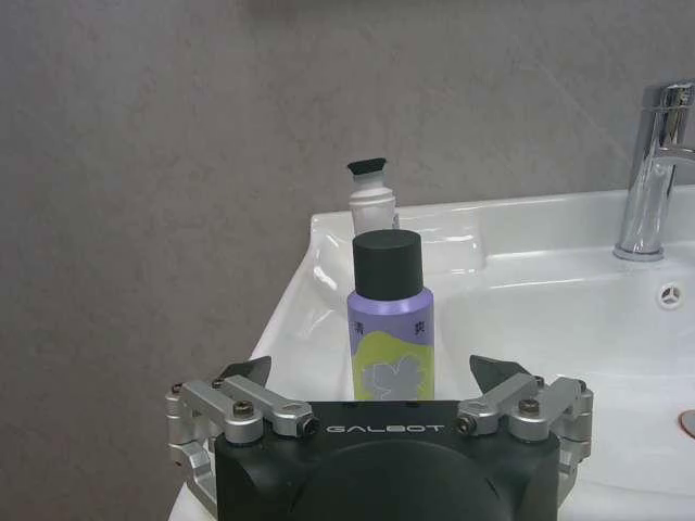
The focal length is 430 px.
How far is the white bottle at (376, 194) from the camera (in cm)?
35.0
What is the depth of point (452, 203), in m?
0.553
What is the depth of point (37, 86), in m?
0.530
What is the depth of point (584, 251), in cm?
52.3
